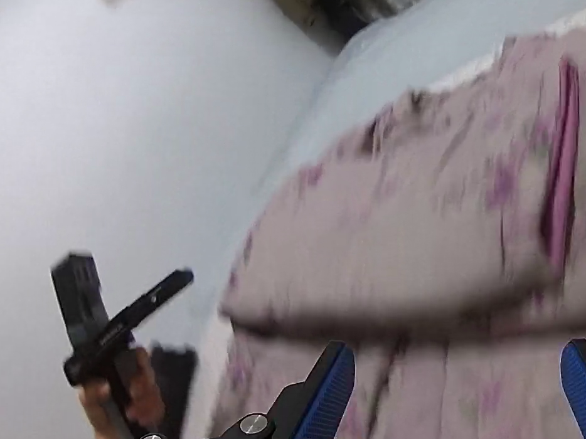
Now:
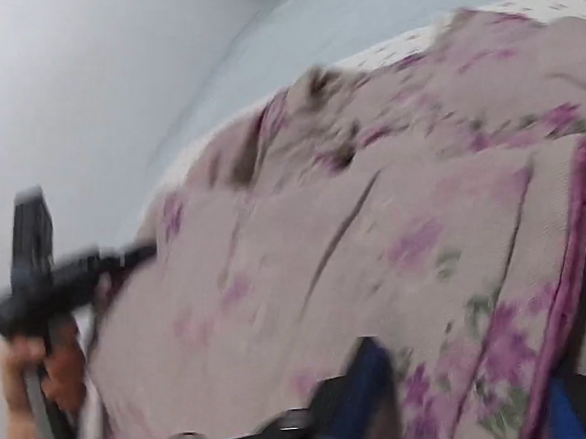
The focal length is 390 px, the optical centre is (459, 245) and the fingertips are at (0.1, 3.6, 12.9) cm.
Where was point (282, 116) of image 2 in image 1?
[393, 120]
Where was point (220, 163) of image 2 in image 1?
[345, 149]
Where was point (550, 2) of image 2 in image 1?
[569, 24]
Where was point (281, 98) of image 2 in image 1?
[388, 110]
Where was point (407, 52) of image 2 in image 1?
[476, 73]
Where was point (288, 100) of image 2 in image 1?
[395, 109]
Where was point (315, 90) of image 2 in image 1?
[414, 102]
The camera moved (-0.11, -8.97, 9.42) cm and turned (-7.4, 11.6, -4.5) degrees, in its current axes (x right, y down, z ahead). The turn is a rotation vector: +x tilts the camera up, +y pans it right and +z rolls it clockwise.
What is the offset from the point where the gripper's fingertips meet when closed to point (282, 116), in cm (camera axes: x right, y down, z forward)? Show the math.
Match in image 1: (393, 120)
Lens distortion: too large to triangulate
Depth ≈ 27.0 cm
Right of the camera ≈ -13.8 cm
Down from the camera ≈ -10.1 cm
Offset = (right, down, depth) - fingertips = (-13.8, -10.1, 27.0) - (0.1, 3.6, 12.9) = (-13.9, -13.7, 14.1) cm
If I closed now, would that point be between the fingertips? no
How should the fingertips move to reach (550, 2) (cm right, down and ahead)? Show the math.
Match in image 1: (569, 24)
Lens distortion: too large to triangulate
Depth ≈ 23.9 cm
Right of the camera ≈ 6.7 cm
Down from the camera ≈ -17.8 cm
Offset = (right, down, depth) - fingertips = (6.7, -17.8, 23.9) - (0.1, 3.6, 12.9) = (6.6, -21.4, 11.0) cm
If I closed now, would that point be between the fingertips? no
